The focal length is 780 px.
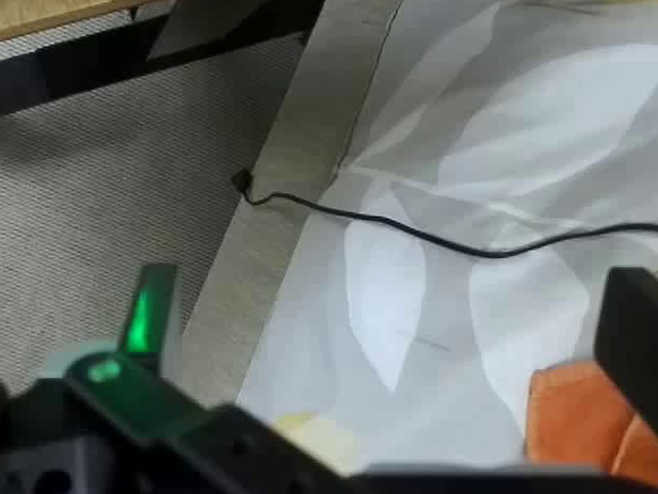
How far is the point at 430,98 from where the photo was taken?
0.639 meters

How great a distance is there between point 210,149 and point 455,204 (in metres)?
0.687

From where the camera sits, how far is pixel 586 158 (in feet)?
1.971

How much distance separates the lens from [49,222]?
116.3 cm

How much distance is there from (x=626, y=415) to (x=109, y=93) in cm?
85.6

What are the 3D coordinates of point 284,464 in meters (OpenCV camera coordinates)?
(-0.005, 0.024, 0.089)

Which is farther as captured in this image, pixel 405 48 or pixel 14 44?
pixel 14 44

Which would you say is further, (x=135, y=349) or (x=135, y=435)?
(x=135, y=349)

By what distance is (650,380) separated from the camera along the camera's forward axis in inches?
5.84

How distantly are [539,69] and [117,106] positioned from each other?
0.750 meters

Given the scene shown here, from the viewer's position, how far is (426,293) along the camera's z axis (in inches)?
23.72

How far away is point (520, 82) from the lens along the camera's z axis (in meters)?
0.605

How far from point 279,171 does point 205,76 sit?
12.40 inches

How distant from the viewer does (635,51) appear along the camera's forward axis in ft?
1.961

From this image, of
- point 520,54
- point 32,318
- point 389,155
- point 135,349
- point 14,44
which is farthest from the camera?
point 32,318

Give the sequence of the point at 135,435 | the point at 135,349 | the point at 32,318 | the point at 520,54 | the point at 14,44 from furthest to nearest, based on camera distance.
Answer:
the point at 32,318, the point at 14,44, the point at 520,54, the point at 135,349, the point at 135,435

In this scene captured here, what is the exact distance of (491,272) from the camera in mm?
598

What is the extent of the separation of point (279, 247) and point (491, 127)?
0.407 meters

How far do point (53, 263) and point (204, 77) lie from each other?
0.372 m

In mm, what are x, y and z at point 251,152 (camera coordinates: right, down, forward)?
(-126, -152, 1239)

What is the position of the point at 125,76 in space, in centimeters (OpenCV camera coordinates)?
(-28.8, -24.2, 107.3)

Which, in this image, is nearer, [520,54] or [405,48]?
[520,54]

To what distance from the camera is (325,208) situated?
2.238 ft
